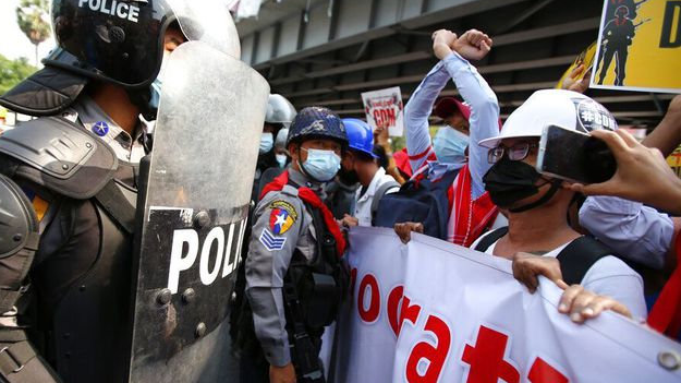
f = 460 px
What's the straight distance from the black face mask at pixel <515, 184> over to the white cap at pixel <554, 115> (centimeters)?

19.2 cm

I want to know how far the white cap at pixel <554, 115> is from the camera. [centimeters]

108.9 cm

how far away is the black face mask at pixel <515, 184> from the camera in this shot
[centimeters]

108.3 cm

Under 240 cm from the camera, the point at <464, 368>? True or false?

True

